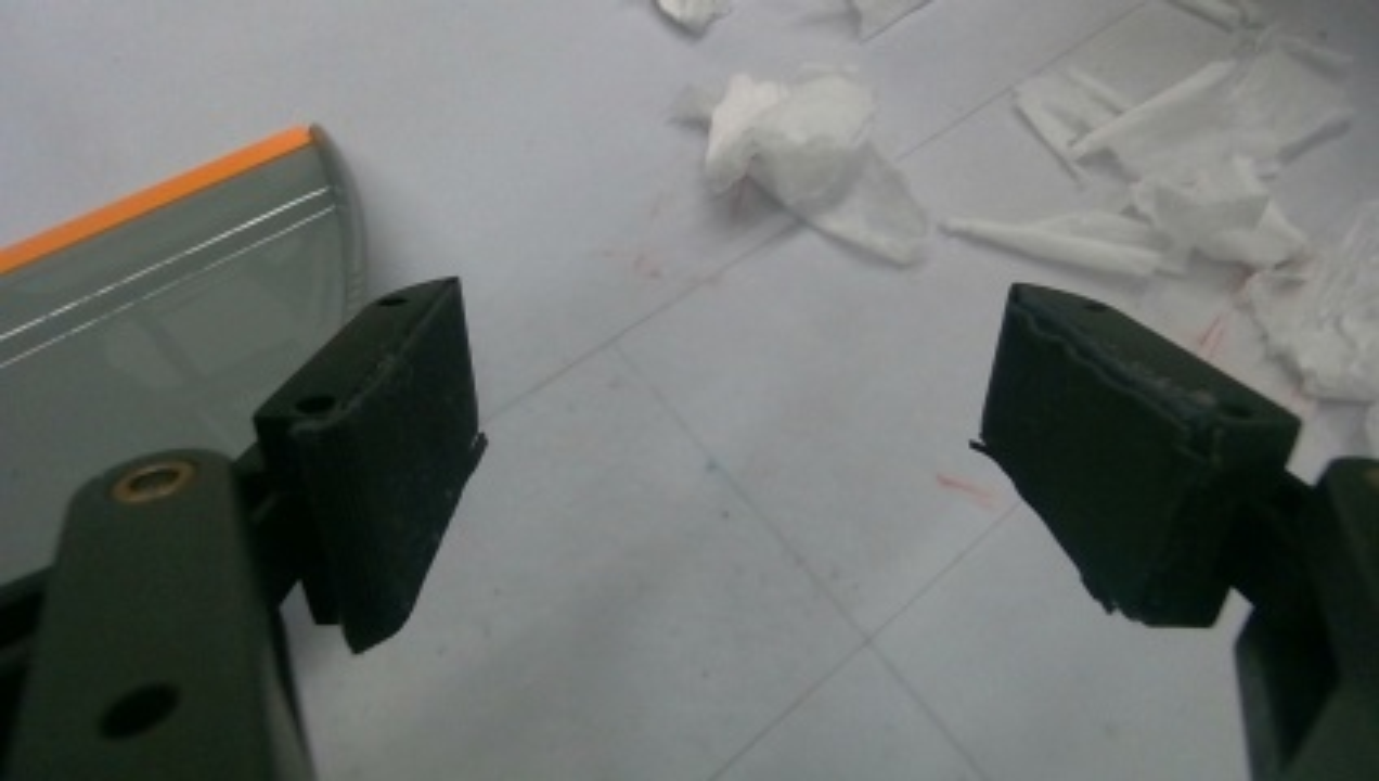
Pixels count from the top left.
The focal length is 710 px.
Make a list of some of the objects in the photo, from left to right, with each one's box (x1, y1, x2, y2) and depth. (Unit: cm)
crumpled white tissue: [706, 72, 927, 264], 18.2 cm
crumpled white tissue: [943, 212, 1168, 277], 19.1 cm
crumpled white tissue: [1015, 68, 1132, 176], 21.6 cm
crumpled white tissue: [1070, 36, 1353, 179], 21.6 cm
crumpled white tissue: [1132, 156, 1307, 270], 17.7 cm
crumpled white tissue: [1246, 202, 1379, 400], 17.8 cm

